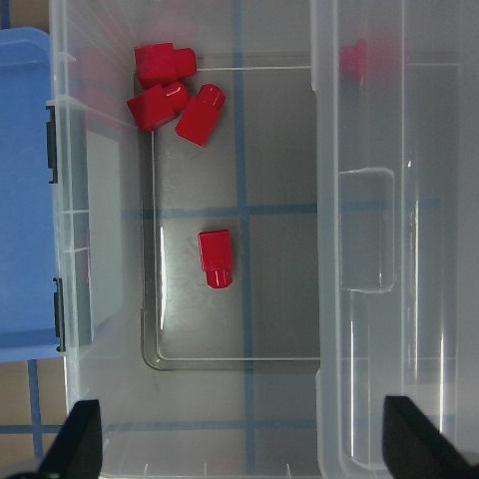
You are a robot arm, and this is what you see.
The along-axis distance from the fingertips to the lone red block works out to 0.295 m.
